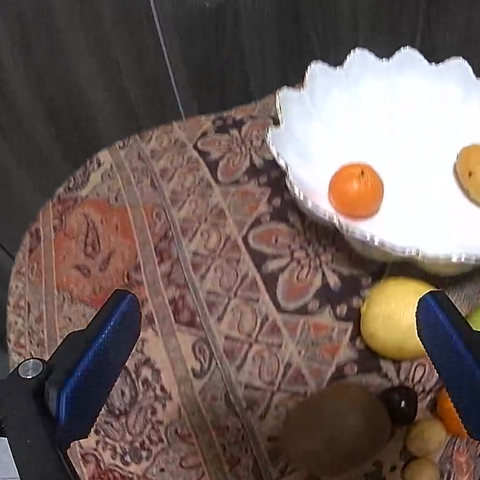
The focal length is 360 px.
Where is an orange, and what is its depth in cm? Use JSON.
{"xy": [357, 189], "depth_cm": 29.2}
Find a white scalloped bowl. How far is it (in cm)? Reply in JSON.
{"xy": [402, 115], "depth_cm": 38.9}
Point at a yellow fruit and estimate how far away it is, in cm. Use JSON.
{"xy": [389, 329], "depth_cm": 20.8}
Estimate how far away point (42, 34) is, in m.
0.350
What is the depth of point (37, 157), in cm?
45.4
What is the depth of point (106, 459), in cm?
18.6
